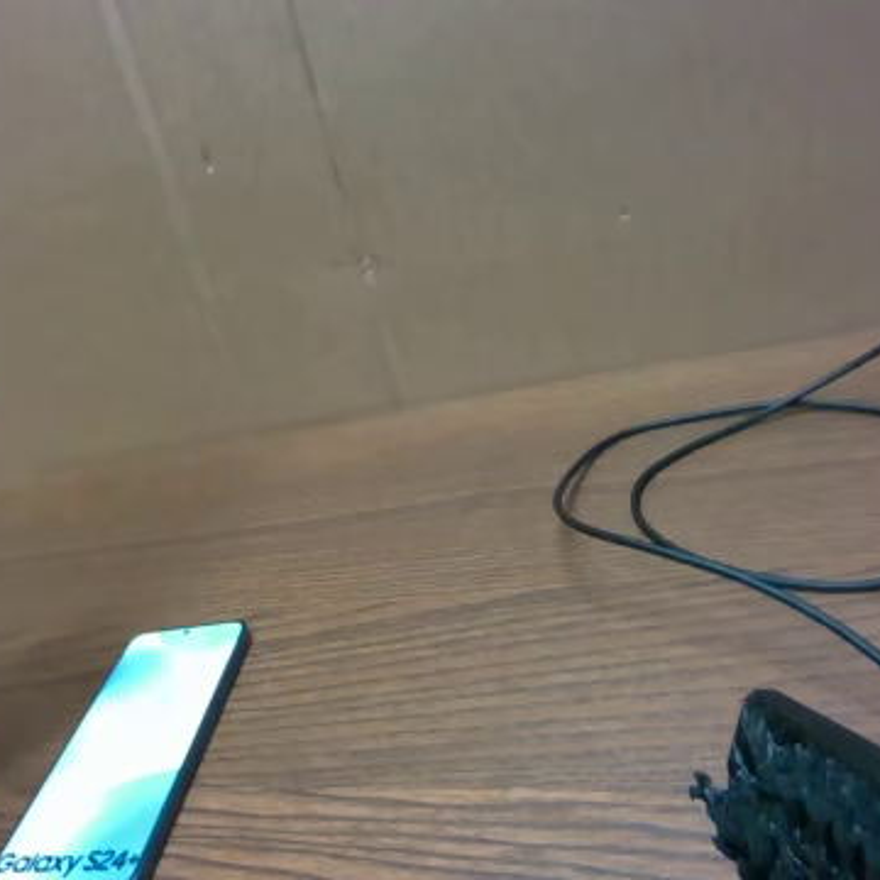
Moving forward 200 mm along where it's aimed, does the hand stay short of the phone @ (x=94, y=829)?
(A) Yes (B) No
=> (B)
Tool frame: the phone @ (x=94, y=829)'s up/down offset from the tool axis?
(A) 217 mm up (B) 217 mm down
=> (B)
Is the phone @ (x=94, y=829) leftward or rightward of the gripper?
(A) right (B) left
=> (B)
